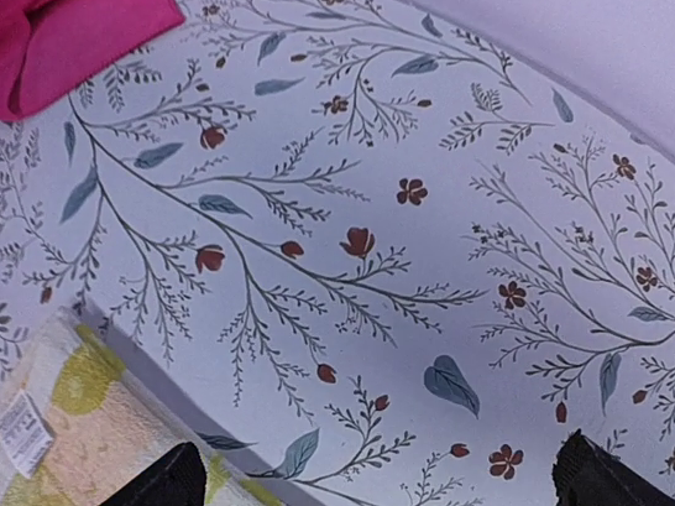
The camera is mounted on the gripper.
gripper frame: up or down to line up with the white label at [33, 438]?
It's down.
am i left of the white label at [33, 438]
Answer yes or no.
No.
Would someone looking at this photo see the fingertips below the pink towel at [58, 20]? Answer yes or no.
Yes.
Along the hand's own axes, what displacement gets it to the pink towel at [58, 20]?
Go 10.9 inches left, 6.4 inches up and 10.1 inches forward.
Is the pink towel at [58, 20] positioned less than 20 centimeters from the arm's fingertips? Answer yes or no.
No.
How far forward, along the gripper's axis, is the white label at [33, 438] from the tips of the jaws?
1.2 inches in the pointing direction.
